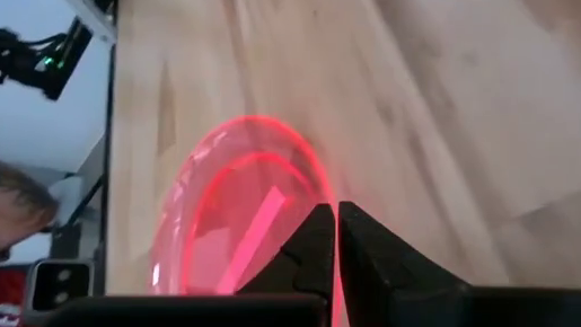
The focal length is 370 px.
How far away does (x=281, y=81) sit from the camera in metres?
0.211

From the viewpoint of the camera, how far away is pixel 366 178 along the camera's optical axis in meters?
0.155

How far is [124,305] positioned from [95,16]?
1.821 ft

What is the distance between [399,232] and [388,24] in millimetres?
92

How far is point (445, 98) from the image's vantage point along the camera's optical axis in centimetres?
13.6

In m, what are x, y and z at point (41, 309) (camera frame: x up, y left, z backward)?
(-0.124, 0.212, -0.316)

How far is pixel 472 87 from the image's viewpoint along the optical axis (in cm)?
12.9

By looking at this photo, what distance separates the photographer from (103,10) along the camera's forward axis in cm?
52.4

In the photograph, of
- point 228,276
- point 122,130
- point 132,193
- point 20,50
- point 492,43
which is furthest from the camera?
point 20,50

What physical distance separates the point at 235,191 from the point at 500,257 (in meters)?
0.147

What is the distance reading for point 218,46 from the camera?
10.81 inches

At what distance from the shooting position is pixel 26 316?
0.308 metres

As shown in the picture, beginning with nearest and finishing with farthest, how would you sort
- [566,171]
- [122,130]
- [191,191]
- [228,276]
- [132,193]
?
[566,171] → [228,276] → [191,191] → [132,193] → [122,130]

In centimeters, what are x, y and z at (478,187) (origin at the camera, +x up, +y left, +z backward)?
(-0.8, -6.3, -12.1)

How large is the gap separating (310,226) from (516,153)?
75 mm

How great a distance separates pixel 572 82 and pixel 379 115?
0.224ft

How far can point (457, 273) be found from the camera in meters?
0.121

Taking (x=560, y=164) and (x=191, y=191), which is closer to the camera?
(x=560, y=164)

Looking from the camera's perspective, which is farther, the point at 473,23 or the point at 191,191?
the point at 191,191

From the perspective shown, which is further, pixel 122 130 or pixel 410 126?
pixel 122 130

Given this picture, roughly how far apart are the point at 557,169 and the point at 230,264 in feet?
0.535

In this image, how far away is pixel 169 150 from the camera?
29.8 cm

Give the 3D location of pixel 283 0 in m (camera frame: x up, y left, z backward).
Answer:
(0.101, 0.004, -0.225)
